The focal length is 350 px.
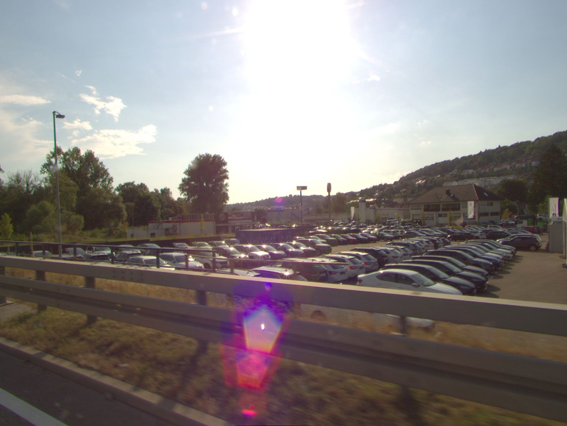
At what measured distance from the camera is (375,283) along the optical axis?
1638 centimetres

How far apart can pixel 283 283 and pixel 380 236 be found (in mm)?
49144

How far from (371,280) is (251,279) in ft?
19.3

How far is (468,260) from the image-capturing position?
2476 cm

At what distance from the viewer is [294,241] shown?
155ft

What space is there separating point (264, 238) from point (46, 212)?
52.0 meters

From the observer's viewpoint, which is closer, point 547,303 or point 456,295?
point 456,295

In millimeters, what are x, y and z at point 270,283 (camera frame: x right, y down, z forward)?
(-625, 3125, 16106)

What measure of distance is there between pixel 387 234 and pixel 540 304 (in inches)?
2029

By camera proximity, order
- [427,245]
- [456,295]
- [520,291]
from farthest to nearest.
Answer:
[427,245], [520,291], [456,295]

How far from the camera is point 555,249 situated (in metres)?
39.2

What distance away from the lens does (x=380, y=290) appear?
1616 cm

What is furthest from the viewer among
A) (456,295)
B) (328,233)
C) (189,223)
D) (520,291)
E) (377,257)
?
(189,223)

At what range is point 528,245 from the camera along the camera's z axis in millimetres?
40965

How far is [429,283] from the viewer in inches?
612

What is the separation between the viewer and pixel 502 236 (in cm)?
5256

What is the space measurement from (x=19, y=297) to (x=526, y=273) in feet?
97.6

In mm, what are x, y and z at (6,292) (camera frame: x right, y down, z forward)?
(-4226, 1161, 5119)

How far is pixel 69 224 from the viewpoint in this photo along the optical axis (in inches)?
2752

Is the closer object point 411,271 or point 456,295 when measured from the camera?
point 456,295

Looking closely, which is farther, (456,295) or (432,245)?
(432,245)

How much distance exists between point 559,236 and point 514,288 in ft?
82.5

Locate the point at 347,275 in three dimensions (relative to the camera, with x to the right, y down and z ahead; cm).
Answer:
(379, 357, 2070)
